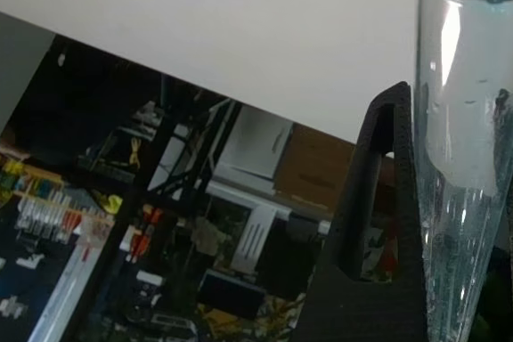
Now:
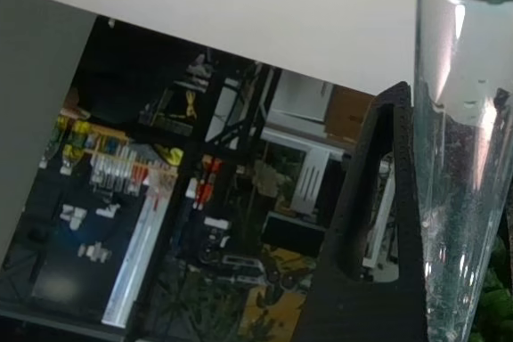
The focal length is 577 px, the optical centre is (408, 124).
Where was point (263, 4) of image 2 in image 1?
[236, 29]
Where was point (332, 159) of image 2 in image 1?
[278, 218]
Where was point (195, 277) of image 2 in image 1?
[119, 337]
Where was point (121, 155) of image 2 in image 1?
[54, 199]
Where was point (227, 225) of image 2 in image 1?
[161, 282]
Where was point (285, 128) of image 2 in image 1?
[232, 183]
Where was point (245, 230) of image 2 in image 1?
[179, 288]
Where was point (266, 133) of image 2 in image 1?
[212, 186]
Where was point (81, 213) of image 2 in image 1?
out of view
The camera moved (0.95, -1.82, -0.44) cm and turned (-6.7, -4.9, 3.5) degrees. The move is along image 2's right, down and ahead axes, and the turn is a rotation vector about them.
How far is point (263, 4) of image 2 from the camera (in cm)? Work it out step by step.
In image 1: (236, 29)
Lens distortion: small
Corrected for the turn = (236, 29) rotated by (6.7, 4.9, -3.5) degrees = (277, -30)
Disparity in y = -30 − 4 = -34 px
Pixels from centre = -30 − 124 = -154 px
Depth = (focal length × move down − pixels from centre × move ahead) / disparity = (577 × (-1.82) − (-154) × (-0.44)) / (-34) = (-1050.14 − 67.76) / (-34) = -1117.9 / (-34) = 32.9 cm
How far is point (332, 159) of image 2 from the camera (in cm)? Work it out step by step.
In image 1: (278, 218)
Lens distortion: small
Corrected for the turn = (278, 218) rotated by (6.7, 4.9, -3.5) degrees = (334, 155)
Disparity in y = 155 − 159 = -4 px, too small to triangulate
Estimated depth ≈ 301.8 cm
